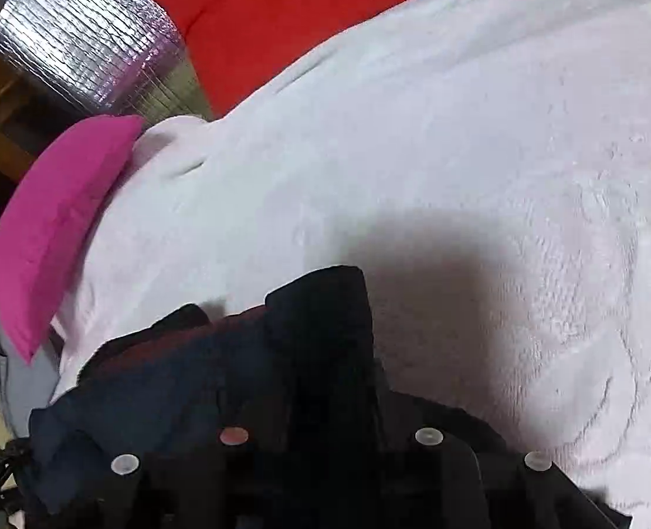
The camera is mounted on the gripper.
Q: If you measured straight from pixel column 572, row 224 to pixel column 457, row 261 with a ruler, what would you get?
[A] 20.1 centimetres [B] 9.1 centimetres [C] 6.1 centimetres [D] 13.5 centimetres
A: C
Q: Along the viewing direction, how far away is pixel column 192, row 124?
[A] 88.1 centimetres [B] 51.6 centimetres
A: B
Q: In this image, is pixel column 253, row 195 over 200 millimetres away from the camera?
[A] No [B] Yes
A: B
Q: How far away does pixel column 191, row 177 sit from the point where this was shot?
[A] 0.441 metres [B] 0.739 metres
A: A
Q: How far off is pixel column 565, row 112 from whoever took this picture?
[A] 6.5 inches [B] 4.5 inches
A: A
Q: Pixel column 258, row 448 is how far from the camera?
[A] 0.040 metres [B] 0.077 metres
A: B
